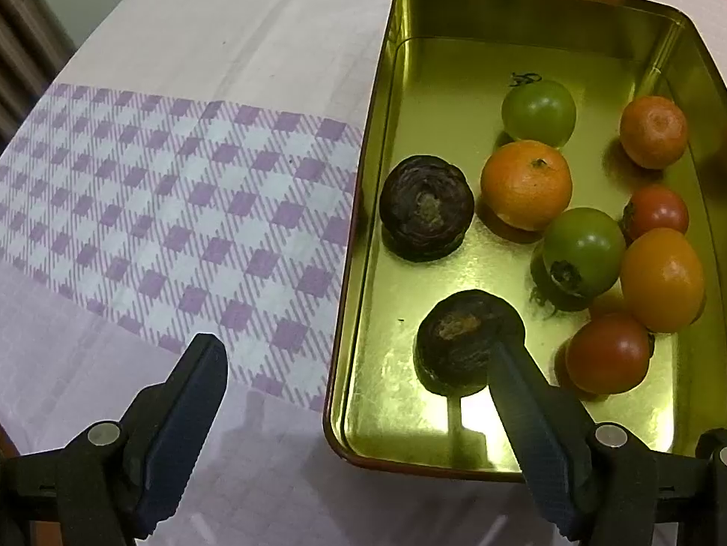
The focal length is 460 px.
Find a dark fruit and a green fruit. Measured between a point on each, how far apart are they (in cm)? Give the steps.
Dark fruit: pixel (426, 203), depth ~ 18.4 cm
Green fruit: pixel (538, 112), depth ~ 19.7 cm
Offset across the image ~ 7.0 cm
Depth offset = 19.7 - 18.4 = 1.3 cm
Straight-line distance = sqrt(offset across the image**2 + depth offset**2) = sqrt(7.0**2 + 1.3**2) = 7.1 cm
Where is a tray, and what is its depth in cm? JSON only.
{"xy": [463, 37], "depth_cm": 25.7}
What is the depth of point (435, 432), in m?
0.16
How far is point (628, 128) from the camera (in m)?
0.20
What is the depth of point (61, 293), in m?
0.21
